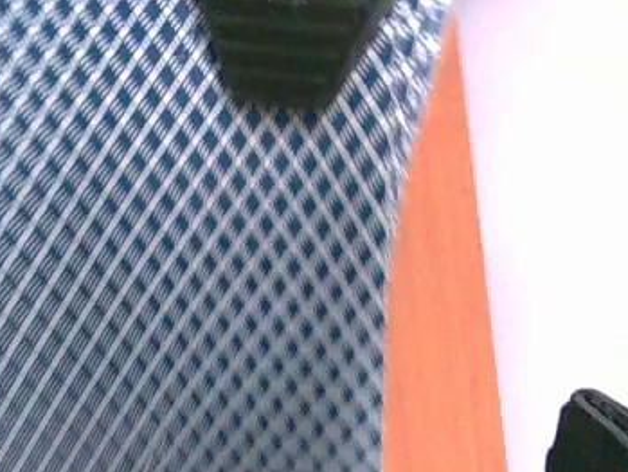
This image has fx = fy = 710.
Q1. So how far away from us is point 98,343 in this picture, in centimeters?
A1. roughly 9.9 centimeters

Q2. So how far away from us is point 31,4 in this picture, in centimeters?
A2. roughly 8.6 centimeters

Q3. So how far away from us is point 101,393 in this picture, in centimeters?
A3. roughly 10.1 centimeters

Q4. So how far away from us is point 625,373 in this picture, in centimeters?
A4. roughly 58.9 centimeters

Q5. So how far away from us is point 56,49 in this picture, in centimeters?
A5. roughly 8.8 centimeters

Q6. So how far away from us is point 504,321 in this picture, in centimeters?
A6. roughly 65.7 centimeters

